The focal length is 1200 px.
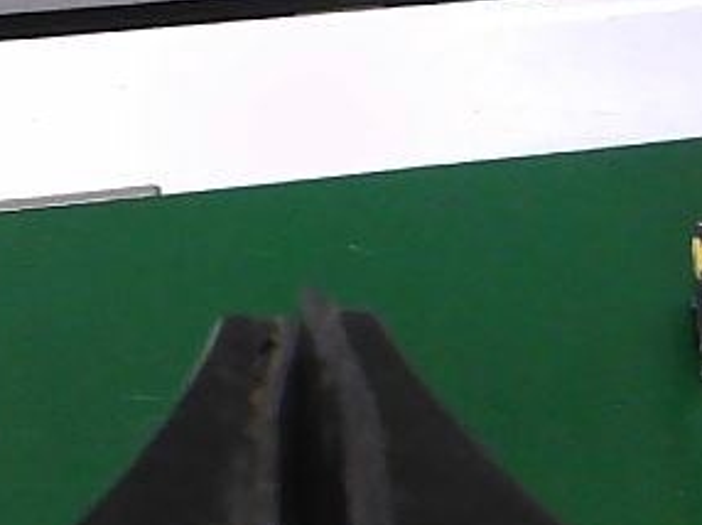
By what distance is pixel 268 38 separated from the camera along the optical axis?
568 mm

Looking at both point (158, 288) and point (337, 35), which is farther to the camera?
point (337, 35)

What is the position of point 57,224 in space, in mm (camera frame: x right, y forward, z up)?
(-97, 393, 12)

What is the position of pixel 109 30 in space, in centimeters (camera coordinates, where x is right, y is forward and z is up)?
(-11.9, 58.1, 11.4)

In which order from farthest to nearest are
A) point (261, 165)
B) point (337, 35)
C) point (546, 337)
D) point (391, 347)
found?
point (337, 35) → point (261, 165) → point (546, 337) → point (391, 347)

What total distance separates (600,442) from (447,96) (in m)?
0.236

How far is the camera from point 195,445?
9.3 cm

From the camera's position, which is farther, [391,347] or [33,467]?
[33,467]

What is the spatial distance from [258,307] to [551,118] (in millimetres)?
209

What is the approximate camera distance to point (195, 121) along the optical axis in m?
0.528

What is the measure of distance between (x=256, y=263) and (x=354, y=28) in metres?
0.224

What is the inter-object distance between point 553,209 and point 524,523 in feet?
1.049

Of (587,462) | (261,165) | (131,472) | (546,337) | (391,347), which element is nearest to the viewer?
(131,472)

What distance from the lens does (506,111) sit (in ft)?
1.741

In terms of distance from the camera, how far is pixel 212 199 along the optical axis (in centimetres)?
40.1

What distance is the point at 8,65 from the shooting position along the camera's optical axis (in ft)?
1.825

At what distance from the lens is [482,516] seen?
0.083m

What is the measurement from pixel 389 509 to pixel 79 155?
17.83 inches

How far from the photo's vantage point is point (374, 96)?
1.766ft

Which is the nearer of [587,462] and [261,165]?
[587,462]

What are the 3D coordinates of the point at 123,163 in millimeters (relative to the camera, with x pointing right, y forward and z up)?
(-97, 511, 42)

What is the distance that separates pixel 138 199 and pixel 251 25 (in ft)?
0.658

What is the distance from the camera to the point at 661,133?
1.706 feet
